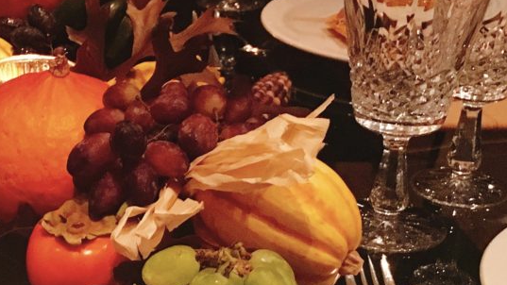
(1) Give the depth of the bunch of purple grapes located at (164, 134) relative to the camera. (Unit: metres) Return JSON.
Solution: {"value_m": 0.734}
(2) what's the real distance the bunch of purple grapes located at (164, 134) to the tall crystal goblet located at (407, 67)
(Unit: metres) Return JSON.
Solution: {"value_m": 0.174}
